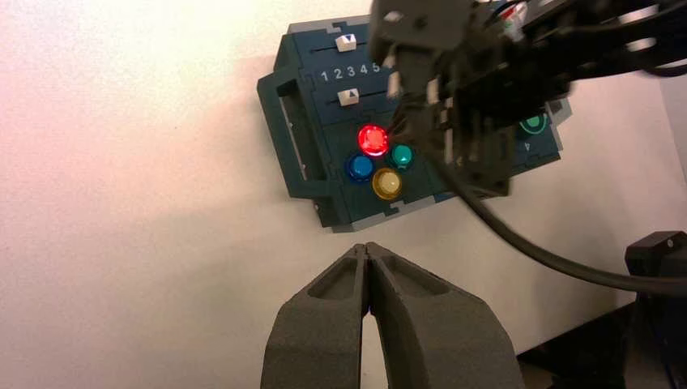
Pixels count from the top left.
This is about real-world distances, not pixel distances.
Say how far the point at <632, 118> is from the point at <423, 215>.
=> 0.479 m
Need depth of the point at <423, 215> from the camera.
=> 0.476 m
Quick one: depth of the point at <638, 263>?
=> 0.472 m
I want the one farther from the camera, the point at <632, 118> or the point at <133, 221>.
=> the point at <632, 118>
Is the point at <378, 141> nearer the camera than the point at <447, 80>, or is it the reverse?
=> the point at <447, 80>
the depth at the point at <121, 227>?
=> 0.364 m
Roughly how far is the point at <378, 141> from the point at <447, 80> in the actual scene?
=> 0.127 m
